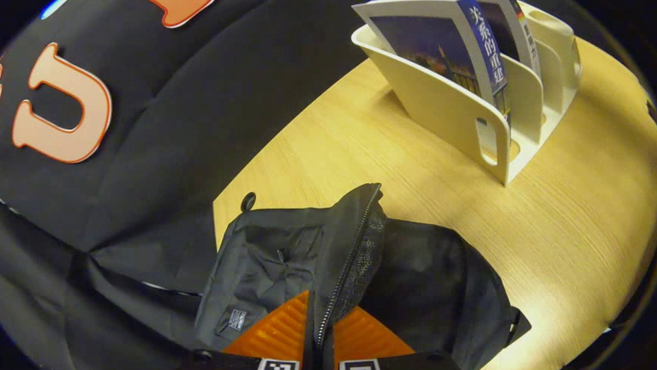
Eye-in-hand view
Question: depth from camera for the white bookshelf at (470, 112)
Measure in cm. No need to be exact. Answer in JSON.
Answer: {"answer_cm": 20}

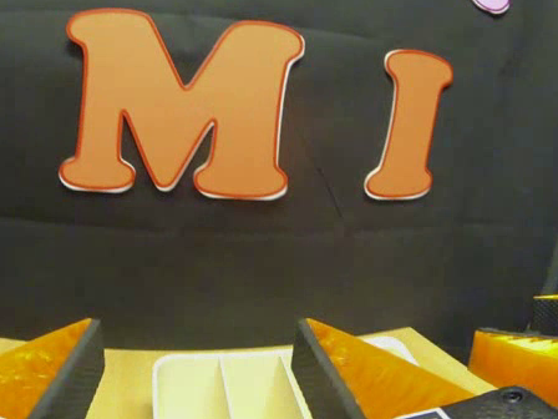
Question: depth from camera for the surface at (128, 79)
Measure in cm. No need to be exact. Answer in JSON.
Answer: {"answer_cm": 54}

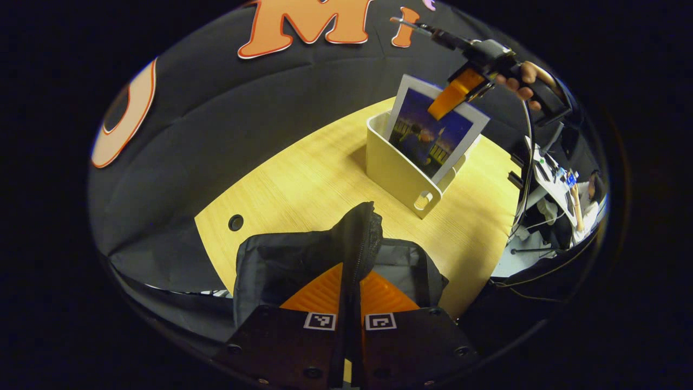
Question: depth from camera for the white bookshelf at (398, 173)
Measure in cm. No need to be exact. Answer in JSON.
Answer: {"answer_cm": 38}

